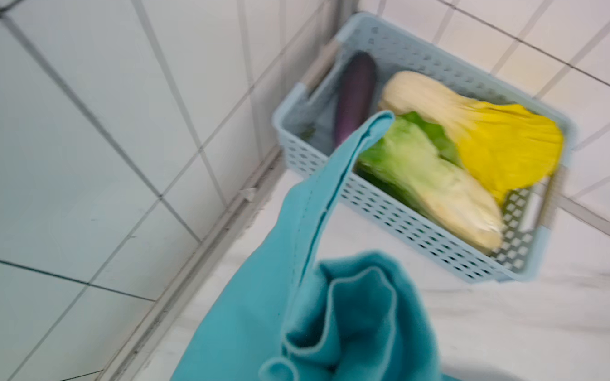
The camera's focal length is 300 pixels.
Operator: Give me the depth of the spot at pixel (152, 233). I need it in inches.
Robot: 11.7
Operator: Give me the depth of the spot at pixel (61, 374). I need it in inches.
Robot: 10.6
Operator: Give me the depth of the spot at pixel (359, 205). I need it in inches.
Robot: 14.1
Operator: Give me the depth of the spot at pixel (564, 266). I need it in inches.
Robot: 14.8
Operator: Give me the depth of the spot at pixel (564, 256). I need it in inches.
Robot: 15.0
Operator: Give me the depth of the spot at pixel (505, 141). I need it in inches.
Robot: 12.6
